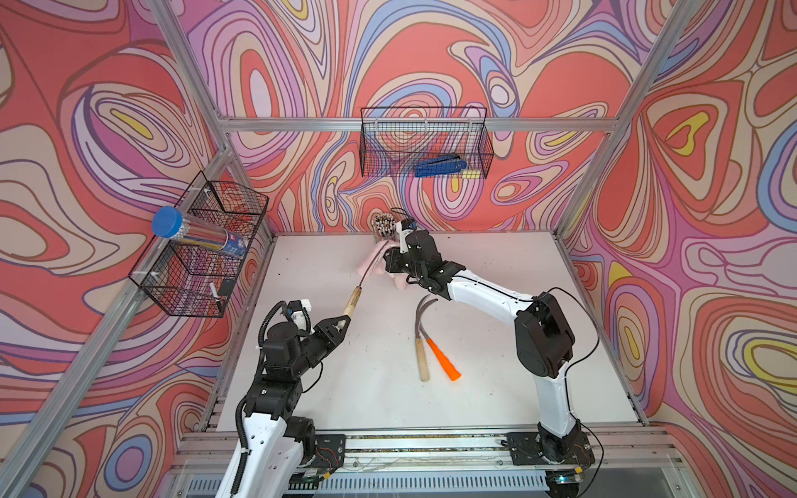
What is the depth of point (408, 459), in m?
0.74
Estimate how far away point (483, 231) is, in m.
1.26
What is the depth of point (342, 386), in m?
0.89
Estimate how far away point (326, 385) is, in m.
0.88
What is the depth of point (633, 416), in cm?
80.5
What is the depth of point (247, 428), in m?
0.50
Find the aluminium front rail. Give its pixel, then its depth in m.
(659, 445), 0.768 m
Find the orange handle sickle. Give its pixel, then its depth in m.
(446, 361), 0.886 m
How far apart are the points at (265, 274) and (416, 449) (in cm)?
76.0
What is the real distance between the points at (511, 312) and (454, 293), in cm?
14.1
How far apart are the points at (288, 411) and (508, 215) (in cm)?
102.2
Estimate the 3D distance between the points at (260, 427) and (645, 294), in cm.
96.8
